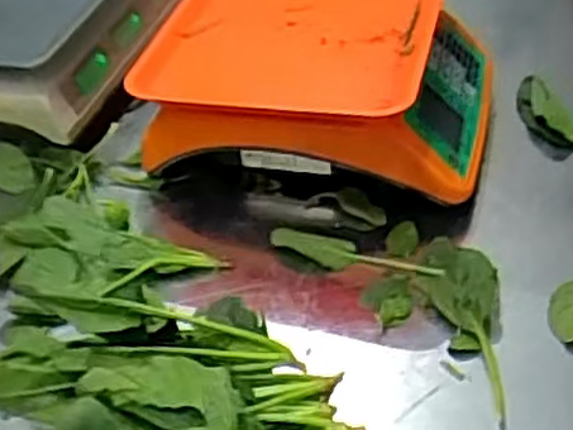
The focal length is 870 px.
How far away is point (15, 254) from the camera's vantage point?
71.4cm

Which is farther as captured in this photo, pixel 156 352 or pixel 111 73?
pixel 111 73

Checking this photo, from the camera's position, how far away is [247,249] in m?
0.771

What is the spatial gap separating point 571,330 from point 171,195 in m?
0.365

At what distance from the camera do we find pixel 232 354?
0.580 metres

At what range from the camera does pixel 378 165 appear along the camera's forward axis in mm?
699

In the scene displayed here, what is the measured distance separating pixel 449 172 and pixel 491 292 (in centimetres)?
10.9

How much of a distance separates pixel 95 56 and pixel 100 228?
20.3 centimetres

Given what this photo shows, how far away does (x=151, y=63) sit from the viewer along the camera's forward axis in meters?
0.721

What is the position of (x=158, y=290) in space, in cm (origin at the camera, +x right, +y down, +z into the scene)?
(-10.1, 5.9, 68.9)

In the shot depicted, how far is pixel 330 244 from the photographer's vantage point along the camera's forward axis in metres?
0.708

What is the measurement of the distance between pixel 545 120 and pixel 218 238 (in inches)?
12.48

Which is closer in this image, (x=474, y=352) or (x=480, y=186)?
(x=474, y=352)

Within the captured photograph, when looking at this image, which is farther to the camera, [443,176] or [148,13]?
[148,13]

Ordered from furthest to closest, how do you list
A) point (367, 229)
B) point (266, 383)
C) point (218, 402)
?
point (367, 229), point (266, 383), point (218, 402)

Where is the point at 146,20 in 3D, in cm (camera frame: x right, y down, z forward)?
(-14.8, -20.4, 91.3)

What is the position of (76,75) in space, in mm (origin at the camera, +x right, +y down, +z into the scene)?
(-196, -130, 811)

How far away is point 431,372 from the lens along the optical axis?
0.614m

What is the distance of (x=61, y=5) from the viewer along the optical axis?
0.949m

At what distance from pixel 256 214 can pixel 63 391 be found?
10.94 inches

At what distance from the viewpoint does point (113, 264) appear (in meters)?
0.702

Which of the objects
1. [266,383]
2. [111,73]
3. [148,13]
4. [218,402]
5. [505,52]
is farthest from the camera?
[505,52]

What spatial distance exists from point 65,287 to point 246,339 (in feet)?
0.630
